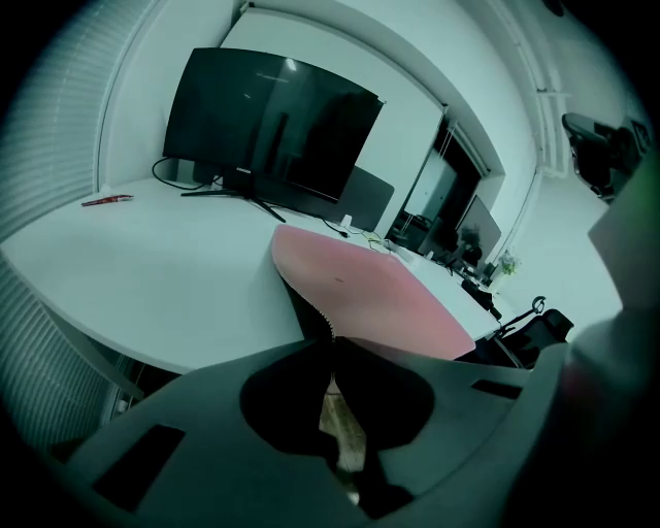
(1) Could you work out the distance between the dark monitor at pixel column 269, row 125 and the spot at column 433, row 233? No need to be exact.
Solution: My estimate is 0.97 m.
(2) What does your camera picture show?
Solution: It shows a wide-angle view of an office with white desks, monitors and a pink panel, with my gripper in the foreground.
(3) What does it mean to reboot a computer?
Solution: Rebooting means restarting the computer so that its operating system loads again.
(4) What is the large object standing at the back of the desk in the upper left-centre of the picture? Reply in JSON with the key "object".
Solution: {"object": "computer monitor"}
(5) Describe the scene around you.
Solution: I'm looking at a white desk in an office, with a large dark-screened monitor on a stand and a small red item lying near the desk's left edge. A pinkish panel stands beside the work surface, and more desk space with another screen and a black chair can be seen further right. Window blinds run down the left side, and parts of my gripper fill the bottom of the view.
